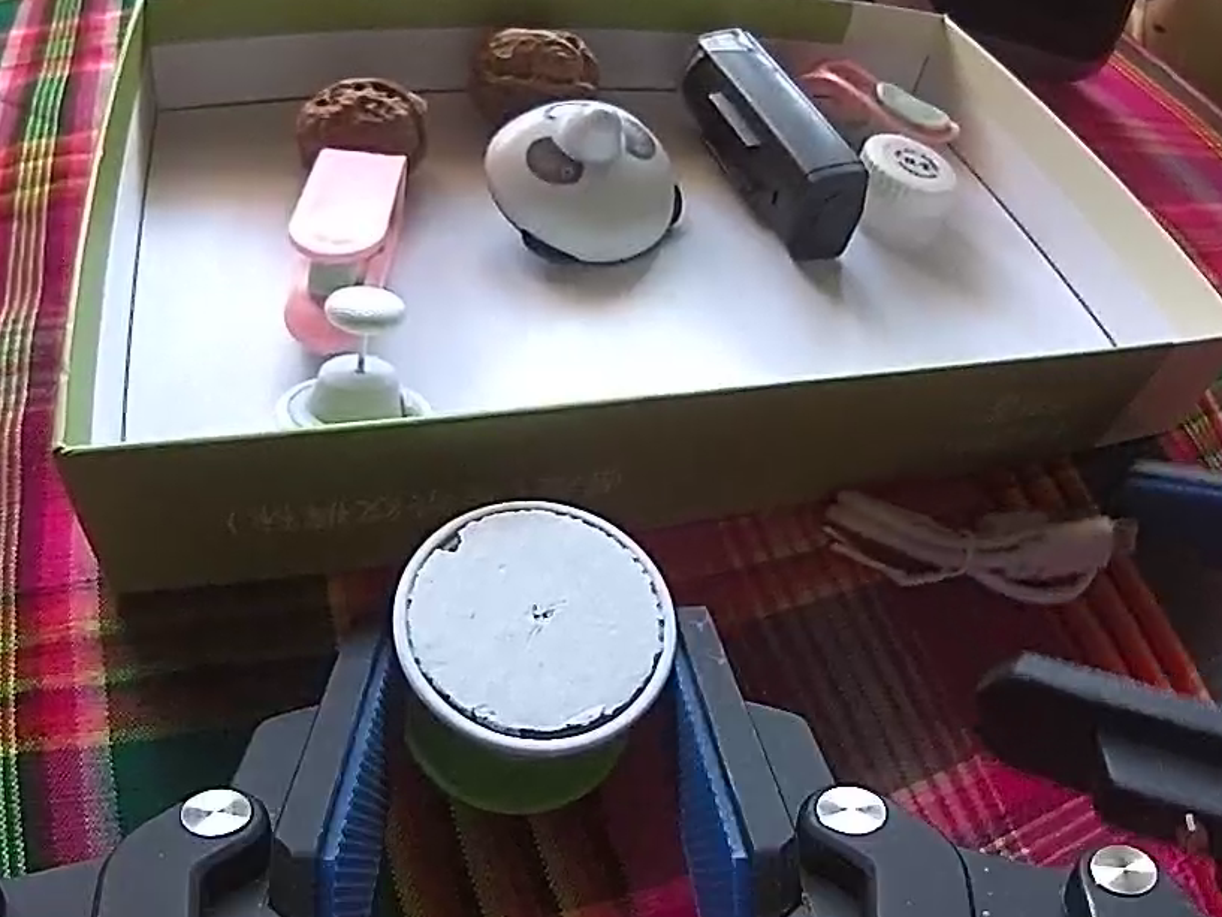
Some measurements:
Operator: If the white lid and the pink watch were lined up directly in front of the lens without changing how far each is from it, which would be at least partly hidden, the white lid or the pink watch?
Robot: The pink watch.
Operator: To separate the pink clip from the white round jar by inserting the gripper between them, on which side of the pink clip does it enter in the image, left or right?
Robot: Right.
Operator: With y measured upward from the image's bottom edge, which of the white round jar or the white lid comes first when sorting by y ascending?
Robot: The white lid.
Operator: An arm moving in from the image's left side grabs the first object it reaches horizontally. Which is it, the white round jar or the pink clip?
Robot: The pink clip.
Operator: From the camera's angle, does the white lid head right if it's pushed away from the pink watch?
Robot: No.
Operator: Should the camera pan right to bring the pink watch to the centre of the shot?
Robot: Yes.
